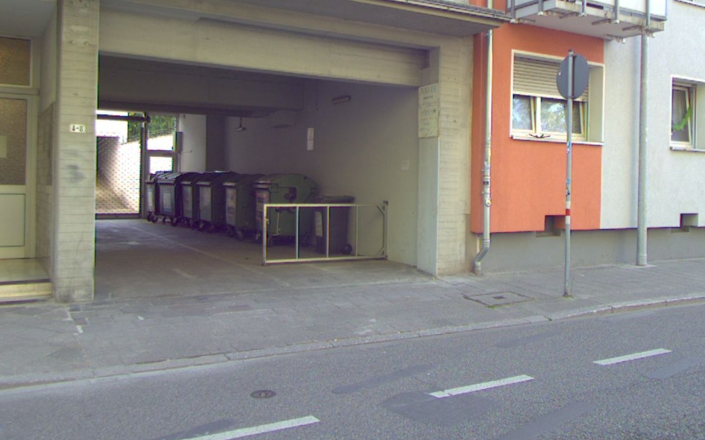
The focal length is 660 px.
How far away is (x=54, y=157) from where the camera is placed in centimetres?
744

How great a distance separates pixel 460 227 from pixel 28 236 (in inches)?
250

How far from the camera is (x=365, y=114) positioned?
1208 centimetres

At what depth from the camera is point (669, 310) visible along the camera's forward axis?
8.20 meters

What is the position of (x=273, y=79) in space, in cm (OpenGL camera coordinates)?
(-169, 291, -1414)

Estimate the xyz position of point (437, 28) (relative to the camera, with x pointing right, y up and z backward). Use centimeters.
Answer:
(129, 277, -984)

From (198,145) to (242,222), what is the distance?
5.62m

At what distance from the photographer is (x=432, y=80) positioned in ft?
32.7

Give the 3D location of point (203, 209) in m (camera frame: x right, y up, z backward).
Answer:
(-3.65, 0.26, -16.38)

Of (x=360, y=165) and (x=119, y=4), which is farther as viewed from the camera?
(x=360, y=165)

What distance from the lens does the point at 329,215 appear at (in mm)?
12307

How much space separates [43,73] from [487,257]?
22.6 feet

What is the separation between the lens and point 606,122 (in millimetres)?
11605

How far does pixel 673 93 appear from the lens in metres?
13.5

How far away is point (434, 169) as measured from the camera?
9.99 meters

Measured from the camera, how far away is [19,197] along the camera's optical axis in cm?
951

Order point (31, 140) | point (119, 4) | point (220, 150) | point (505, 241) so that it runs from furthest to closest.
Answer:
point (220, 150)
point (505, 241)
point (31, 140)
point (119, 4)

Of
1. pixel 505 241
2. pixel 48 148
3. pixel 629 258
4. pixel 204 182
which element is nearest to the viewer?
pixel 48 148

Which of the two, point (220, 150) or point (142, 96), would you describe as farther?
point (220, 150)

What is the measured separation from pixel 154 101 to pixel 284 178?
4336 millimetres

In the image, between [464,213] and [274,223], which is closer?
[464,213]

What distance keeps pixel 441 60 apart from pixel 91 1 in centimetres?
494

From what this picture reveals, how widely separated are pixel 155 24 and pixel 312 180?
18.6 ft
